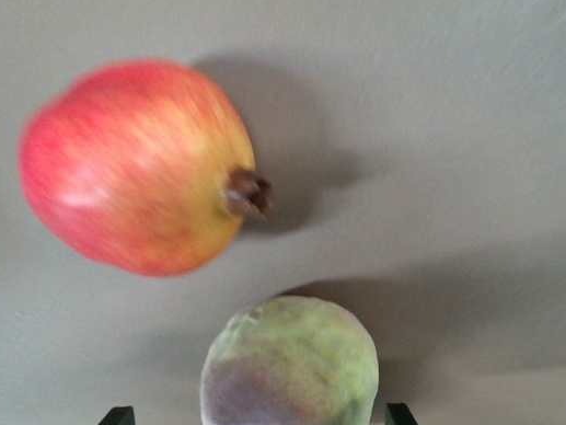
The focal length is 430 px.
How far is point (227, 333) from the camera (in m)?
0.172
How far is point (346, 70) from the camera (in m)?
0.158
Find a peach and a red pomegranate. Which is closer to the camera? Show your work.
Peach: pixel (289, 392), depth ≈ 14.5 cm
Red pomegranate: pixel (134, 164), depth ≈ 12.1 cm
Comparison: 12.1 < 14.5
Closer to the camera: red pomegranate
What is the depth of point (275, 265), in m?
0.193
